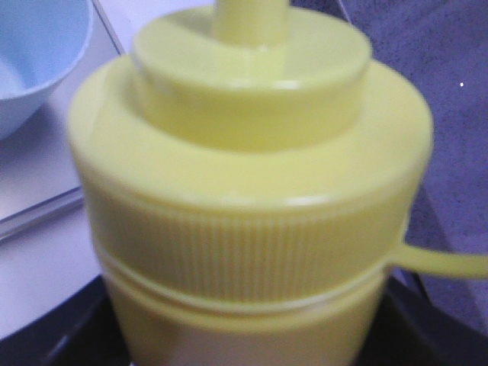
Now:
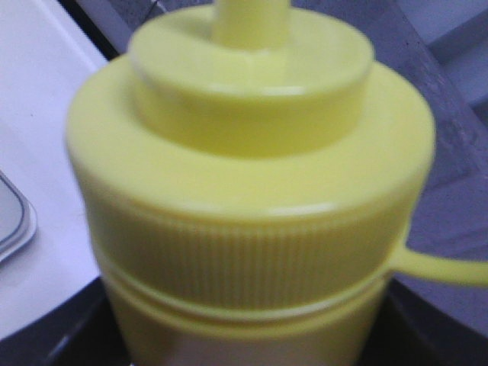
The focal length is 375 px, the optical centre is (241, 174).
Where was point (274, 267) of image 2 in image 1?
moved
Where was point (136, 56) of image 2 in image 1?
moved
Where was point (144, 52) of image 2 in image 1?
moved
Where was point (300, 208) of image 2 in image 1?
moved
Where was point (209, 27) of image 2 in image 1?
moved
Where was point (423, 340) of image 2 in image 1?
on the gripper
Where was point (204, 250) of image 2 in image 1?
moved
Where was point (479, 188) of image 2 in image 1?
out of view
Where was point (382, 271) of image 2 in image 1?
moved
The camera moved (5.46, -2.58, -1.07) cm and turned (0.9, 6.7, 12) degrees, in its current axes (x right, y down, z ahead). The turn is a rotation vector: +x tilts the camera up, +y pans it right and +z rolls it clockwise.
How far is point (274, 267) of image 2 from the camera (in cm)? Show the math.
In image 1: it moved, so can't triangulate
Depth by eye ≈ 5.3 cm
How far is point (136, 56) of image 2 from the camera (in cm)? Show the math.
In image 1: it moved, so can't triangulate
Depth by eye ≈ 5.9 cm
